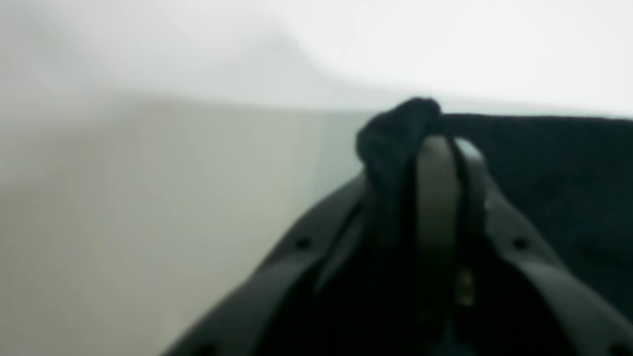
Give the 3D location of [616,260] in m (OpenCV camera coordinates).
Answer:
(0.094, 0.026, 0.133)

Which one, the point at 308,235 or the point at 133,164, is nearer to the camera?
the point at 308,235

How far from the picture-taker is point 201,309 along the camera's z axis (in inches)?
5.49

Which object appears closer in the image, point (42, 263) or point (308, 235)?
point (308, 235)

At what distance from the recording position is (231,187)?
143 millimetres

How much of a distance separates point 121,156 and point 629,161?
152mm

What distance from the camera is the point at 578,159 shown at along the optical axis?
13.6 cm

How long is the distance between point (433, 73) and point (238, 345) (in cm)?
10.9

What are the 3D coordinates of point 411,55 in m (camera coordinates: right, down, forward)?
(0.030, -0.039, 0.147)

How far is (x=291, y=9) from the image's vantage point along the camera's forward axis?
149 millimetres

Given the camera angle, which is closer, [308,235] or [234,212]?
[308,235]

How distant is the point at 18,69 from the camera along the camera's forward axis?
0.148m

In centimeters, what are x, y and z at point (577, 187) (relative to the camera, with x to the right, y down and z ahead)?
(8.2, 0.3, 13.5)

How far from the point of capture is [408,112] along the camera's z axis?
5.59 inches

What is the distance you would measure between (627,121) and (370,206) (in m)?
0.102

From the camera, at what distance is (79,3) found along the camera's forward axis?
15.0 centimetres

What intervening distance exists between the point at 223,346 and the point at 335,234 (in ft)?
0.103

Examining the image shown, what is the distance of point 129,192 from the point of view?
0.472 ft

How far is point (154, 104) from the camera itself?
5.77 inches

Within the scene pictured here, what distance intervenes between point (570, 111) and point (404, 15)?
6.2 cm
